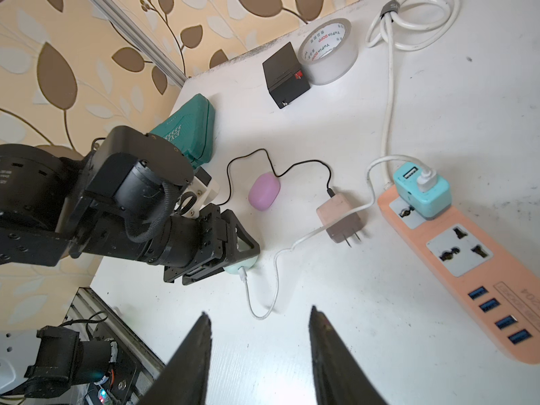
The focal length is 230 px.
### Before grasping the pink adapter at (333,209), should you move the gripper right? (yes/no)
Yes.

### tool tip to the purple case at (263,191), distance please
28 cm.

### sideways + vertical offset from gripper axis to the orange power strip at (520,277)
Right by 20 cm and down by 4 cm.

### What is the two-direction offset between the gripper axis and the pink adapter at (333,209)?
Right by 9 cm and down by 5 cm.

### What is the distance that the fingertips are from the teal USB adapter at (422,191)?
18 cm.

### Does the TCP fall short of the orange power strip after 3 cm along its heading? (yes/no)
Yes.

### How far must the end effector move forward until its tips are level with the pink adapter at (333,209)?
19 cm.

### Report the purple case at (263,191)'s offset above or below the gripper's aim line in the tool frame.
Down by 7 cm.

